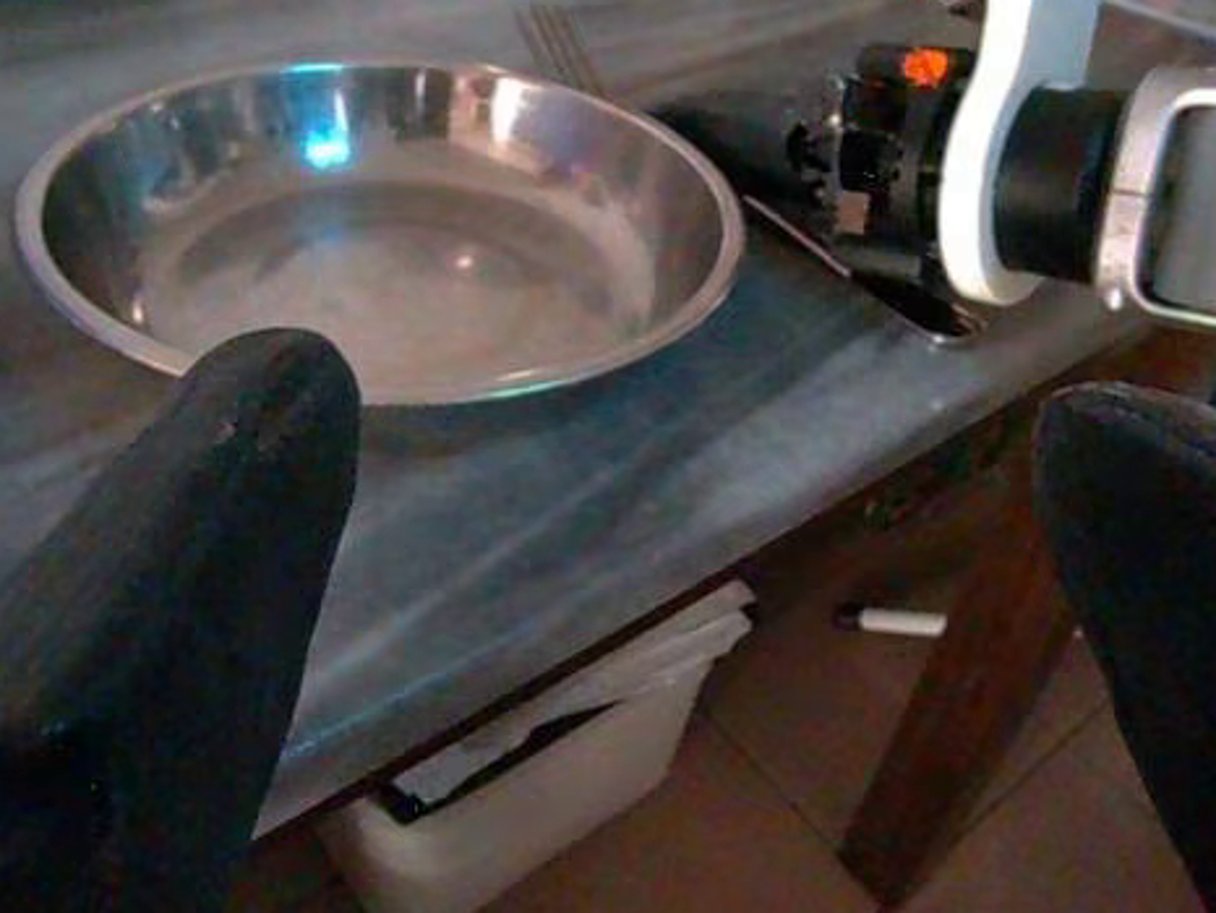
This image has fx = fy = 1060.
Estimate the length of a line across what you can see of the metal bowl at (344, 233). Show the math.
Actual span ≈ 15.7 cm
Edge pixels: (19, 233), (742, 233)
Span in the image = 742 − 19 = 723 px
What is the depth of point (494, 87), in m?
0.30
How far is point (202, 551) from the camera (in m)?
0.07
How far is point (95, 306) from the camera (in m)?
0.20
